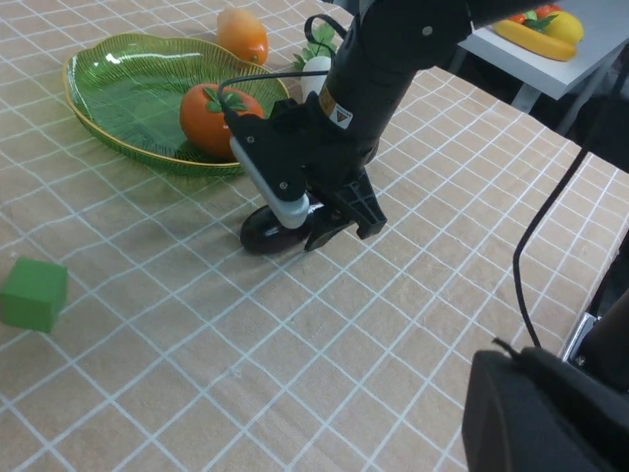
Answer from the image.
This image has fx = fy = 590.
Q1. Nearer to camera: the white shelf located at (542, 63), or the spot at (80, 167)?
A1. the spot at (80, 167)

Q2. Quick one: depth of the spot at (620, 225) (m)?
A2. roughly 0.767 m

Q3. Which has the lower depth value, the spot at (599, 326) or the spot at (477, 381)?
A3. the spot at (477, 381)

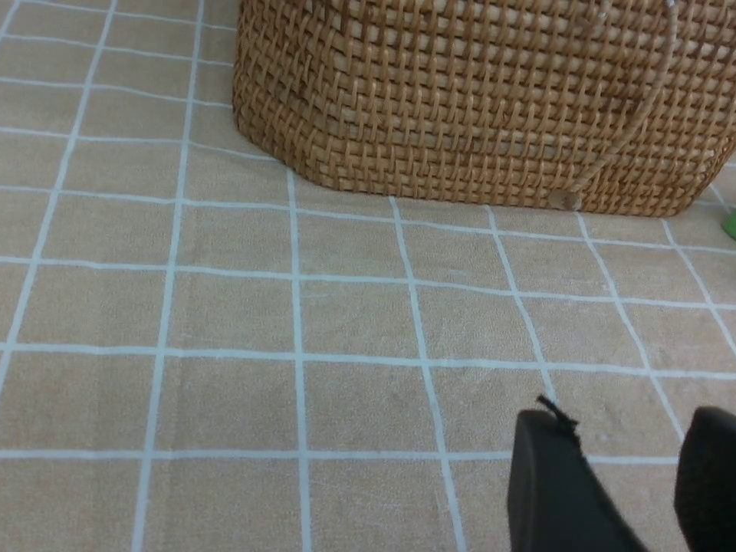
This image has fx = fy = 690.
Q4. Nearer to camera: the spot at (230, 109), or the tan checked tablecloth located at (167, 307)?
A4. the tan checked tablecloth located at (167, 307)

Q5. Quick one: depth of the spot at (226, 454) (m)?
A5. roughly 0.215 m

